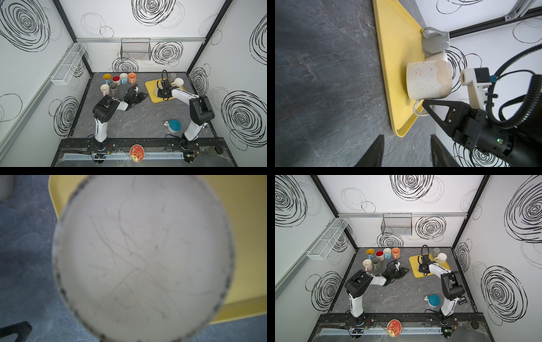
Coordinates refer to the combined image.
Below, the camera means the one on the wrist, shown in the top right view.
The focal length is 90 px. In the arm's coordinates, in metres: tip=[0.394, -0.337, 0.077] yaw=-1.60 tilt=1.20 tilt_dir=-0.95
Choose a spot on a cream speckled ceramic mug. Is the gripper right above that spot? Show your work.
Cream speckled ceramic mug: at (428, 80)
Where the gripper would land: (359, 129)
Error right in the image ≈ 0.106 m
Error up in the image ≈ 0.072 m
Image right, in the arm's axes = (cos(yaw), sin(yaw)) = (cos(-1.60), sin(-1.60)) = (-0.029, -1.000)
Image up, in the arm's axes = (-sin(yaw), cos(yaw)) = (1.000, -0.029)
Move = error right · image right + error up · image up = 0.106 · (-0.029, -1.000) + 0.072 · (1.000, -0.029) = (0.069, -0.108) m
New position = tip + move = (0.394, -0.337) + (0.069, -0.108) = (0.463, -0.445) m
Distance to move = √(0.069² + (-0.108)²) = 0.128 m
Lined up (within 0.02 m)? 0.128 ≥ 0.02, so no
